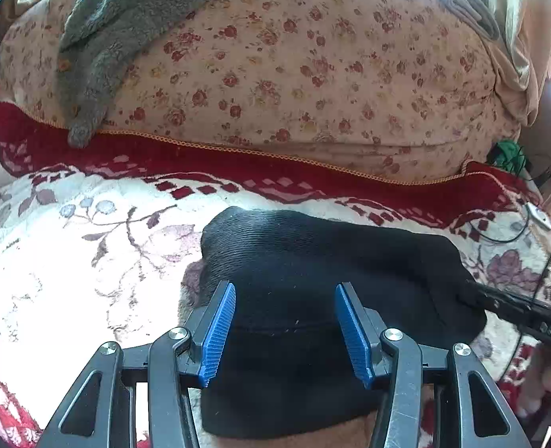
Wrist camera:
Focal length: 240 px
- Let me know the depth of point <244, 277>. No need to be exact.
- around 15 centimeters
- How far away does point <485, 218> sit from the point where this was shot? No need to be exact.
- around 37 centimeters
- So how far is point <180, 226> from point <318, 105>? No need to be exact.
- around 31 centimeters
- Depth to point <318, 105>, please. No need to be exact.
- around 39 centimeters
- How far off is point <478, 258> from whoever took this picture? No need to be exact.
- around 35 centimeters
